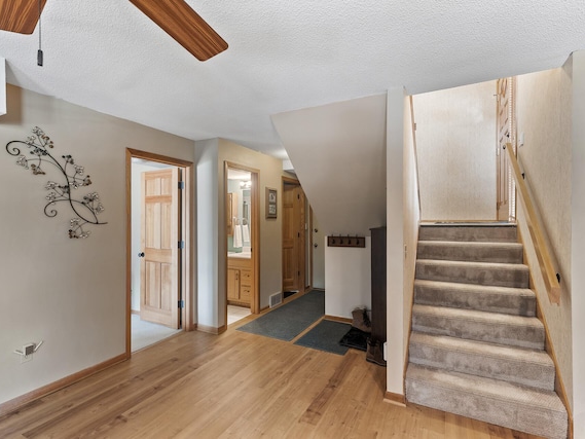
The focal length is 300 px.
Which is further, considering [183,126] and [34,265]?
[183,126]

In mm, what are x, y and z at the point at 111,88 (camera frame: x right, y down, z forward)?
(-1338, -965, 2184)

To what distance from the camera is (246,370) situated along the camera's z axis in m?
2.68

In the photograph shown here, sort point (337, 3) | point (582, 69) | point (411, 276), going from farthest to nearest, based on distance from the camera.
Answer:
point (411, 276)
point (582, 69)
point (337, 3)

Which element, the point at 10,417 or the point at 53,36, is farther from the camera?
the point at 10,417

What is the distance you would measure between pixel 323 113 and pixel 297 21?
121 centimetres

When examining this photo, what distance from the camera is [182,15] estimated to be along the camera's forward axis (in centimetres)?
98

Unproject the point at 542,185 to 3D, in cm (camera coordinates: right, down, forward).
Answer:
(190, -26, 234)

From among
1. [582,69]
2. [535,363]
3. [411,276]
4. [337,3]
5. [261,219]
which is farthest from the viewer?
[261,219]

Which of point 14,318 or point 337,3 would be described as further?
point 14,318

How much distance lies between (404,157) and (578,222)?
3.57 ft

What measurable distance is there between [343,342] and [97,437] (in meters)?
2.27

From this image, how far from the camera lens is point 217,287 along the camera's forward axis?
11.5ft

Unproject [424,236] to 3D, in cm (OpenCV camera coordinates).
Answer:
(154, 20, 356)

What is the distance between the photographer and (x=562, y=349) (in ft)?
6.56

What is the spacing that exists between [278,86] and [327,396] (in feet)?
7.75

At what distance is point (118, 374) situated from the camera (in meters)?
2.59

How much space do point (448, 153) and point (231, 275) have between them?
12.0 ft

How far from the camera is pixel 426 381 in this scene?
2.22 meters

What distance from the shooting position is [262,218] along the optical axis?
4365 mm

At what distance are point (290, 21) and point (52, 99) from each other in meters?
2.08

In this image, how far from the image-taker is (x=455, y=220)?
171 inches

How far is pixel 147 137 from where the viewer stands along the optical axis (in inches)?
122
